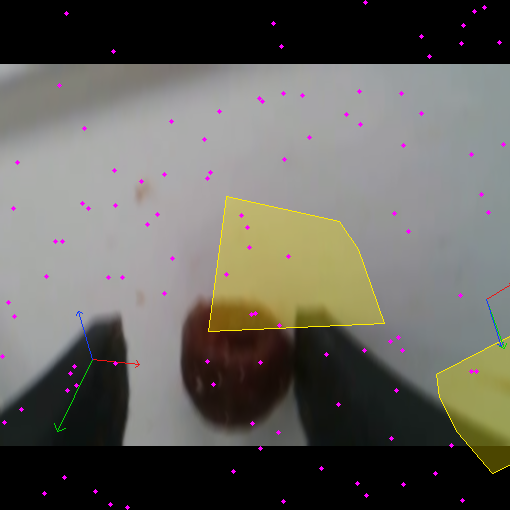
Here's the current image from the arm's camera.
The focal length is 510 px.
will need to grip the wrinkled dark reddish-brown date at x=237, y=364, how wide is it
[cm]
Roughly 2.6 cm

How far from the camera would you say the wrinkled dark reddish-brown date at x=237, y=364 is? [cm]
Roughly 11.2 cm

